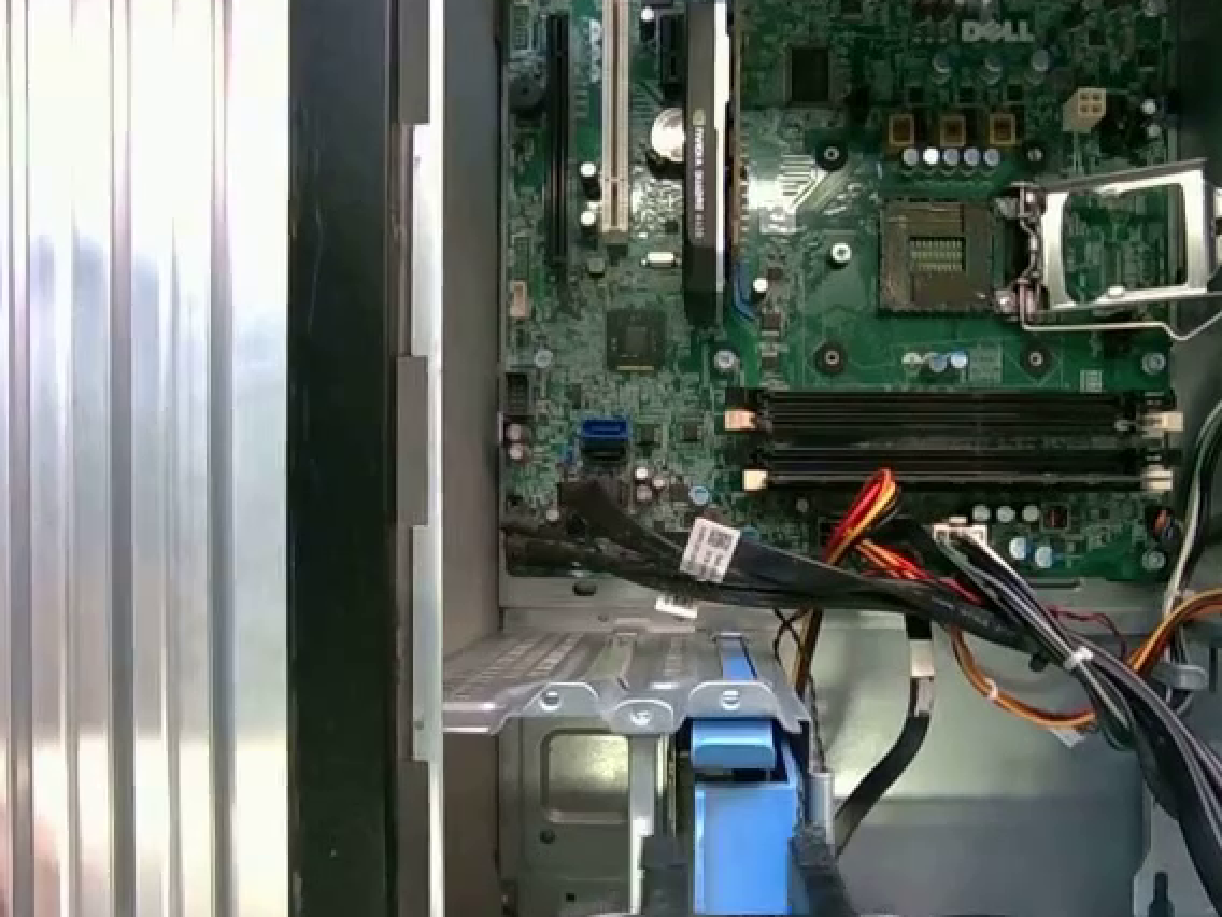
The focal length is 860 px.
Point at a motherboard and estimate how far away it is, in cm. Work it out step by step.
Location: (771, 240)
Endpoints: (506, 287), (1160, 287)
Apparent span = 1160 - 506 = 654 px
Physical span ≈ 23.5 cm
Depth = focal length * physical span / apparent span = 860 * 23.5 / 654 = 30.9 cm
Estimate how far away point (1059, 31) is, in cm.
31.0
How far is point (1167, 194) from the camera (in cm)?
29.6
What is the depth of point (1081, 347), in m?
0.310
